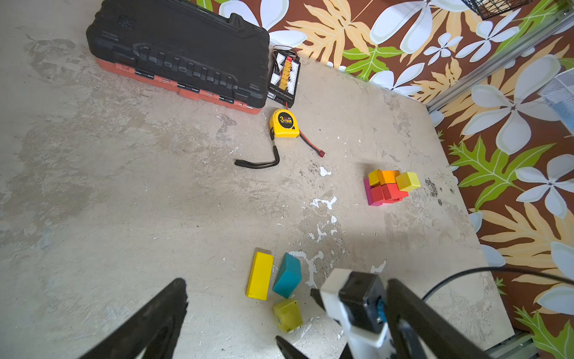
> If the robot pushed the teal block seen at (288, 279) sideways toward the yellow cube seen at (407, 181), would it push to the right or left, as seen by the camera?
right
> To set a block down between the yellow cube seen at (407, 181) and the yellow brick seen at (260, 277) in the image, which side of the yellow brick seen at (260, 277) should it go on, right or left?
right
